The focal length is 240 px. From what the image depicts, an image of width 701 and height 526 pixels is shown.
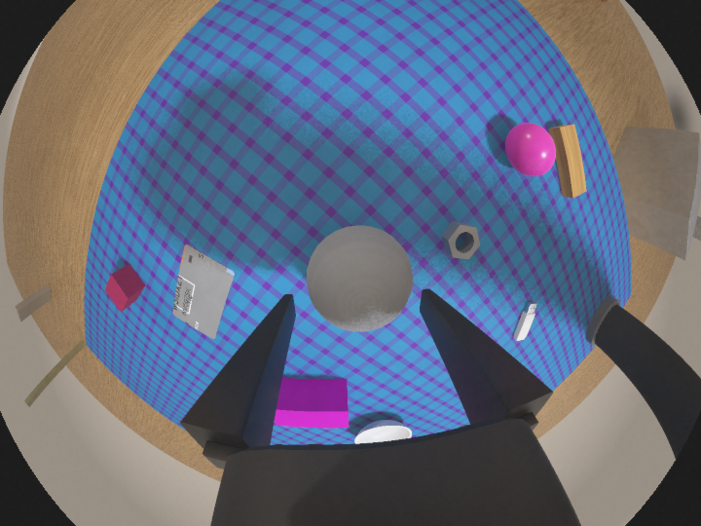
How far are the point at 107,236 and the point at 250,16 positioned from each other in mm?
258

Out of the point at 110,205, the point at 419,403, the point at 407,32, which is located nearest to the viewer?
the point at 407,32

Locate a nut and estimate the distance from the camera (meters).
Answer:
(468, 242), 0.172 meters

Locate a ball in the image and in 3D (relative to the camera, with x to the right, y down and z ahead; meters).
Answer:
(359, 279), at (0.005, 0.008, 0.116)

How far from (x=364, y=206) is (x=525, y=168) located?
0.126 metres

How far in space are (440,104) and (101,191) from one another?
334 millimetres

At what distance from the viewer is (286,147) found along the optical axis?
14.9 cm

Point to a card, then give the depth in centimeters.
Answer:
[202,291], 18.5 centimeters

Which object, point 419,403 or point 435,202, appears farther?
point 419,403

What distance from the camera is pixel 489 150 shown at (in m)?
0.151

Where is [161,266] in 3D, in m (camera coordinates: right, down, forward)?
(-0.181, 0.003, 0.176)

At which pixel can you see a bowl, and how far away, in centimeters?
(383, 432), 26.6 centimeters

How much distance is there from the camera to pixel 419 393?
9.50 inches

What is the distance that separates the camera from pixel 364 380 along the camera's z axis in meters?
0.228

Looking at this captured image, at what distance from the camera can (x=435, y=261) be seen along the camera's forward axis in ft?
0.600

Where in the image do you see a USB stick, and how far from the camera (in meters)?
(525, 321), 0.203 meters

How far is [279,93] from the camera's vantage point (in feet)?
0.439

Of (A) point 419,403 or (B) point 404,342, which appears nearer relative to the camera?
(B) point 404,342

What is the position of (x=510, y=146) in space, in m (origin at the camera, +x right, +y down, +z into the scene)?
(0.118, -0.085, 0.131)

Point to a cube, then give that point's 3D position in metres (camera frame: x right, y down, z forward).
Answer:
(125, 287), at (-0.219, 0.024, 0.155)

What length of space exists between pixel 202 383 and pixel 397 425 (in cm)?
24.7

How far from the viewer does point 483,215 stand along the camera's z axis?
170 millimetres

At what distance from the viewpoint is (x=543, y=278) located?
195mm
